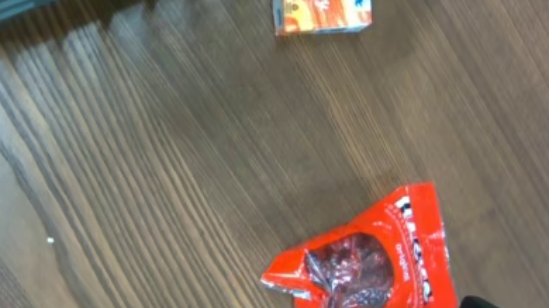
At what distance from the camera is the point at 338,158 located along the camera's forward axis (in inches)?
15.36

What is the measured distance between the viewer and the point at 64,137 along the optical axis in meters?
0.32

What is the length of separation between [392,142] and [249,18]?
0.525 feet

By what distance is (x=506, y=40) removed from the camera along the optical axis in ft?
1.45

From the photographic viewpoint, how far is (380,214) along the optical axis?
376 millimetres

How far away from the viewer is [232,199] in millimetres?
362

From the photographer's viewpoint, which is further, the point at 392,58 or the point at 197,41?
the point at 392,58

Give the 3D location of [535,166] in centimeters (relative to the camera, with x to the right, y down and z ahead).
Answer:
(24.2, 1.2, 45.3)

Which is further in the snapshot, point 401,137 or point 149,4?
point 401,137

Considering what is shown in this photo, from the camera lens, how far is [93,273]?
1.079ft

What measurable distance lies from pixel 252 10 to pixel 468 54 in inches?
7.93

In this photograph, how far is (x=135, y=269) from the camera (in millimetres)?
338

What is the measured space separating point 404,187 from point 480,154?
9.2 cm

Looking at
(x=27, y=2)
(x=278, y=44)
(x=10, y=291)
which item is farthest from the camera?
(x=278, y=44)

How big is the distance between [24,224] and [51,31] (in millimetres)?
143

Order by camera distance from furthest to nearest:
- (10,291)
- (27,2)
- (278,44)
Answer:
(278,44) > (10,291) > (27,2)

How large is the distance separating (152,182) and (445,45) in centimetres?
28.2

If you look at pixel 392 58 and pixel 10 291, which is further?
pixel 392 58

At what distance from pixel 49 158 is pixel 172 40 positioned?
12.8 centimetres

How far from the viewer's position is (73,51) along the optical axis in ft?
1.06

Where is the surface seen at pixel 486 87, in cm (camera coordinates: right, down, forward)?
(19.0, -6.0, 43.6)

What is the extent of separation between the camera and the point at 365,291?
1.147 feet

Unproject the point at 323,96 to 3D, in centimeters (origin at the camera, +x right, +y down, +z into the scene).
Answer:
(3.9, -4.8, 38.6)
